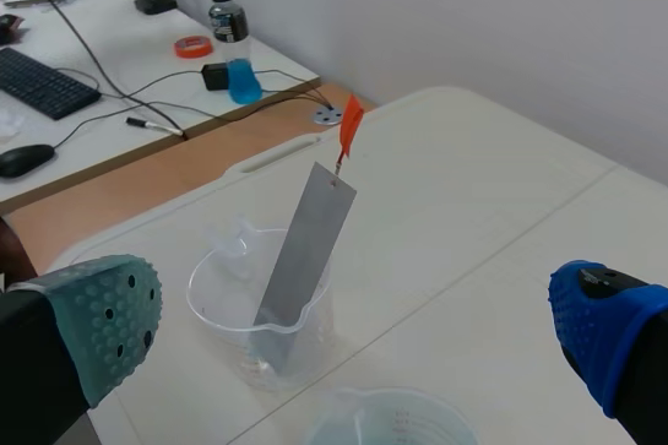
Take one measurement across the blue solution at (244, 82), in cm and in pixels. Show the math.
Physical span ≈ 8.8 cm
Opposite edges: (242, 59), (247, 103)
Apparent span = √((247 − 242)² + (103 − 59)²) = 44 px
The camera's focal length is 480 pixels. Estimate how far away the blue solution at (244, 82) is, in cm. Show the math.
Depth = focal length × physical span ÷ apparent span = 480 × 8.8 ÷ 44 = 96.0 cm
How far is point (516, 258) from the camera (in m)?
0.441
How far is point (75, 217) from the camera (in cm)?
80.3
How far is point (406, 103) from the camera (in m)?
0.621
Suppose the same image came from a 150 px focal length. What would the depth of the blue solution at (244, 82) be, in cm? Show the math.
Depth = focal length × physical span ÷ apparent span = 150 × 8.8 ÷ 44 = 30.0 cm
